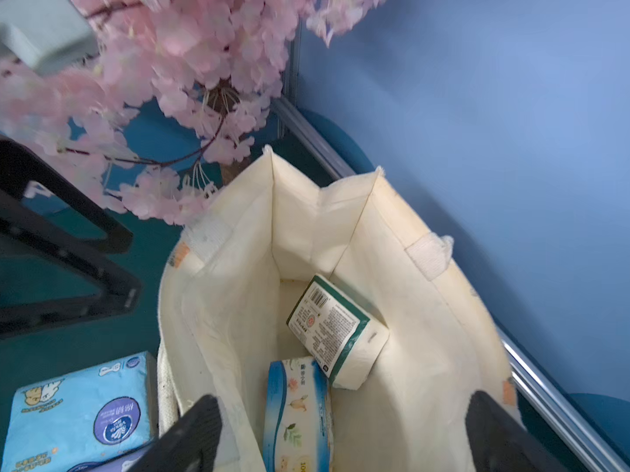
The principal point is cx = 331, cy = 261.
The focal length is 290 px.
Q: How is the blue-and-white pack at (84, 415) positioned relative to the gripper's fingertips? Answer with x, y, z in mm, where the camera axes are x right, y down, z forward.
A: (-294, 128, 249)
